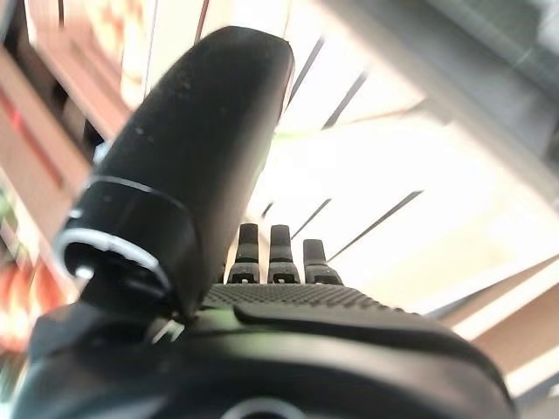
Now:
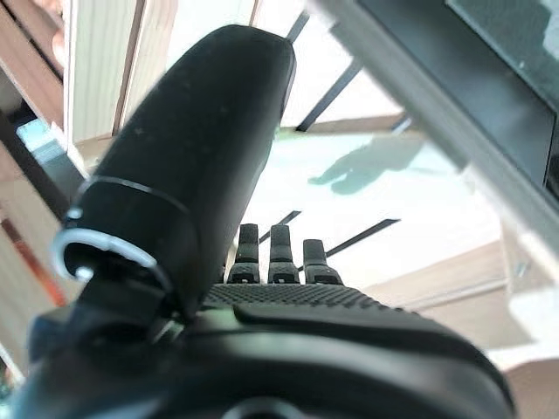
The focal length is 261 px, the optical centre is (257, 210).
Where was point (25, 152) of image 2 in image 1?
hidden
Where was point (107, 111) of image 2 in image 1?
hidden
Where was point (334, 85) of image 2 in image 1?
[349, 80]
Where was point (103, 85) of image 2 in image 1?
hidden
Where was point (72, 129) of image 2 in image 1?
hidden
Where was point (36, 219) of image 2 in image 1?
hidden
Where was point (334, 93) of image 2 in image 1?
[349, 87]
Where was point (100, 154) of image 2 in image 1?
hidden
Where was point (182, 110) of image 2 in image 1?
on the gripper
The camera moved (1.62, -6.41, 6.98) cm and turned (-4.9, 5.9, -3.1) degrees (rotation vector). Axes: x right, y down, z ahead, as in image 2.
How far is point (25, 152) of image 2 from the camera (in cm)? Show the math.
Same point in image 1: hidden, so can't triangulate
Estimated depth ≈ 40.3 cm
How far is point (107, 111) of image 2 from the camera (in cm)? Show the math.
Same point in image 1: hidden, so can't triangulate
Estimated depth ≈ 37.4 cm
